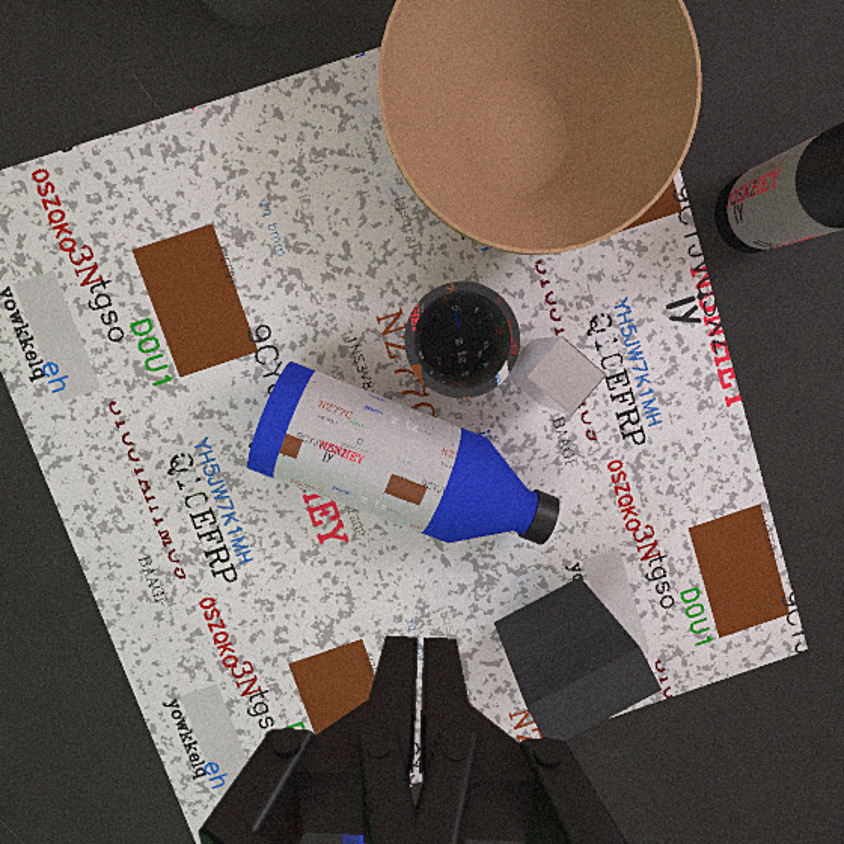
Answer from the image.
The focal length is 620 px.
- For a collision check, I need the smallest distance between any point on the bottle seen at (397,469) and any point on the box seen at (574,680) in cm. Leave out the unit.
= 4.6
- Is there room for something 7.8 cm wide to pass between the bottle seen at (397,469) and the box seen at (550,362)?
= no
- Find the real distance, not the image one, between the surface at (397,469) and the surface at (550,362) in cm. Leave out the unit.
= 9.7
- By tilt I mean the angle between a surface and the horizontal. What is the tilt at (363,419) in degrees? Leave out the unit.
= 37
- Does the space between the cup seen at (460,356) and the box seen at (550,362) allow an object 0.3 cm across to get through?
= yes
